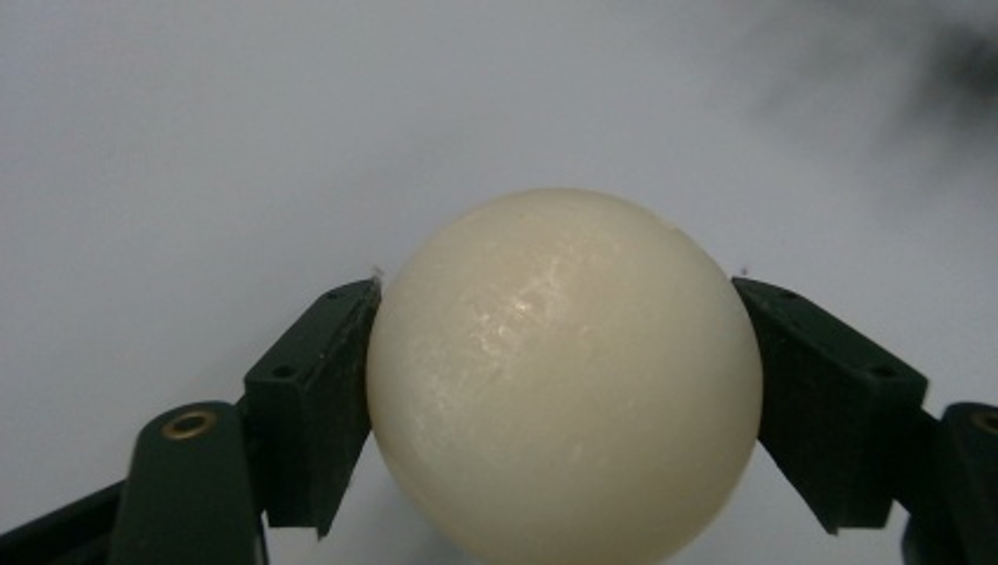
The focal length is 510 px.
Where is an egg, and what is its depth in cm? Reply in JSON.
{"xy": [566, 370], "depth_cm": 7.2}
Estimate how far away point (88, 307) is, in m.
0.164
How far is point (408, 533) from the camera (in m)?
0.135
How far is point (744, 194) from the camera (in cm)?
19.1
